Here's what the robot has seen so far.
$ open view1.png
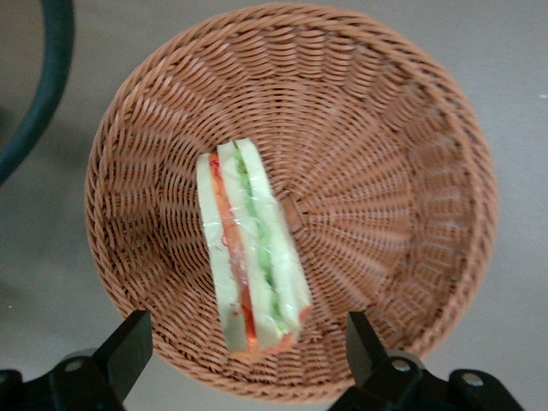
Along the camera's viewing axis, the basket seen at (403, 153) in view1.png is twenty-six centimetres out.
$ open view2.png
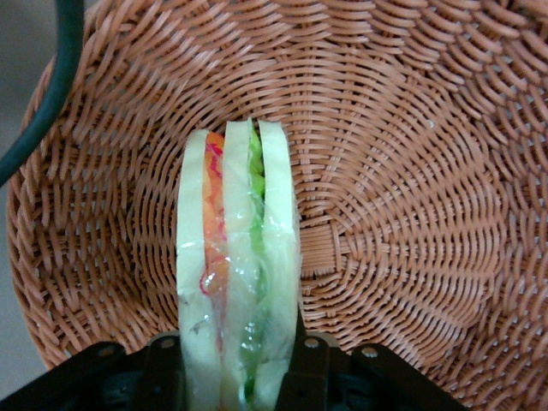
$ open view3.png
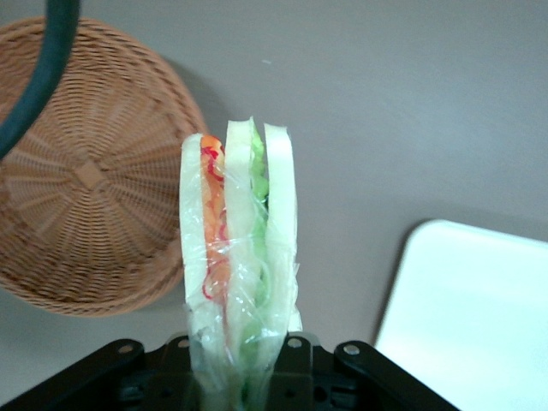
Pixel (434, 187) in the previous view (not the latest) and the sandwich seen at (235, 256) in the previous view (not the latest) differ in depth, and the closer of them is the sandwich seen at (235, 256) in the previous view (not the latest).
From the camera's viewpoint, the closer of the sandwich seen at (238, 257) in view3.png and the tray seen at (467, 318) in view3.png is the sandwich.
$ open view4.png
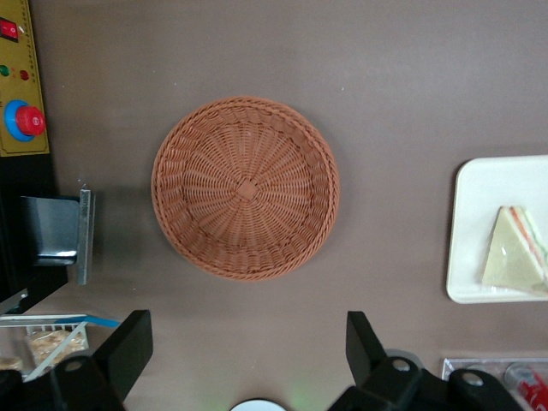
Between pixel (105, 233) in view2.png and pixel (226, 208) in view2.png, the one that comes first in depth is pixel (226, 208) in view2.png.
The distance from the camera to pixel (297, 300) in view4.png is sixty-two centimetres.
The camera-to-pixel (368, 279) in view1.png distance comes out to twenty-eight centimetres.
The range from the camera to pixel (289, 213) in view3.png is twelve centimetres.
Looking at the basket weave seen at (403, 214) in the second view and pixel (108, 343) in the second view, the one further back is the basket weave seen at (403, 214) in the second view.
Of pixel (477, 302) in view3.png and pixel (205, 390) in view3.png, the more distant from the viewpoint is pixel (477, 302) in view3.png.
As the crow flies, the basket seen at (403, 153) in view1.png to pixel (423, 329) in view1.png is thirteen centimetres.
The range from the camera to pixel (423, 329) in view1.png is twenty-five centimetres.
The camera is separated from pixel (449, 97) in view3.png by thirty-four centimetres.
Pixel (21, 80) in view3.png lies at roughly thirty-four centimetres from the camera.
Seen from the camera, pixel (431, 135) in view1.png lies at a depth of twenty-three centimetres.
